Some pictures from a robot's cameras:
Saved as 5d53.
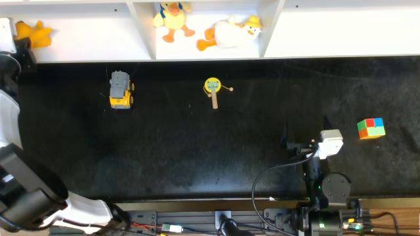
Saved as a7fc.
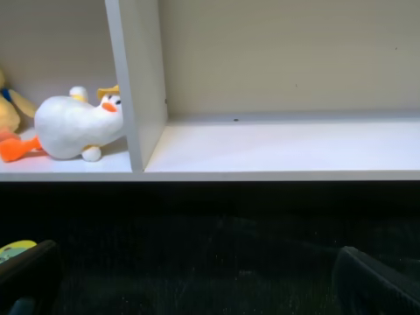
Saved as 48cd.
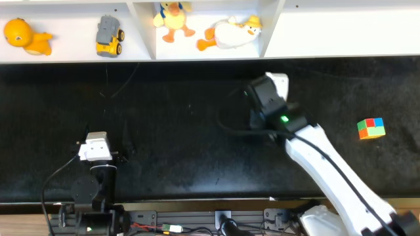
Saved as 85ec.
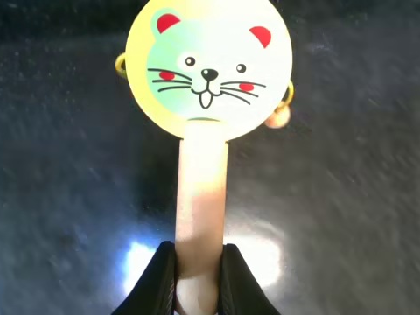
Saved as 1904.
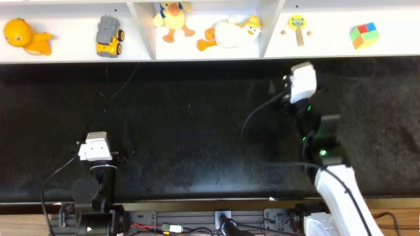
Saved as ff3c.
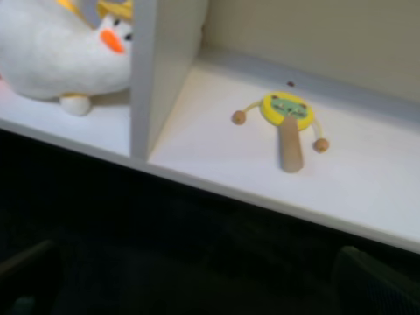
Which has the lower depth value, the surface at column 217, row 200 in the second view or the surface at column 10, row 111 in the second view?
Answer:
the surface at column 217, row 200 in the second view
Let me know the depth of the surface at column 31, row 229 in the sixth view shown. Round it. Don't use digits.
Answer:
twenty-four centimetres
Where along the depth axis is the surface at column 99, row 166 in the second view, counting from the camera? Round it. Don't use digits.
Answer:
thirty-five centimetres
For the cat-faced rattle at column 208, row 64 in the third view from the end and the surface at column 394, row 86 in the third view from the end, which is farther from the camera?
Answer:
the surface at column 394, row 86 in the third view from the end
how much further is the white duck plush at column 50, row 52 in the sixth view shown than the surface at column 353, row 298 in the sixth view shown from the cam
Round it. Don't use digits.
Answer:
thirteen centimetres
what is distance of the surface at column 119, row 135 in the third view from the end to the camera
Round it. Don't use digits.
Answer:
twenty centimetres
